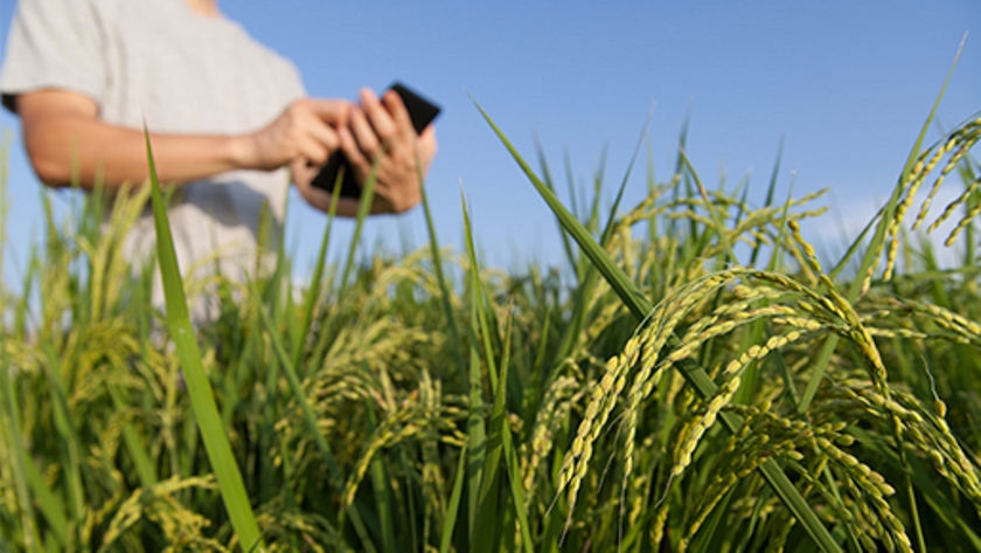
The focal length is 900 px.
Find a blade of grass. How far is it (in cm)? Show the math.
Pixel: (200, 378)
Edge pixels: (144, 129), (249, 550)
Apparent span = √((249 - 144)² + (550 - 129)²) = 434 px
Real span ≈ 21.6 cm
Depth = focal length · real span / apparent span = 900 · 21.6 / 434 = 44.8 cm
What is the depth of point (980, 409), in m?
0.51
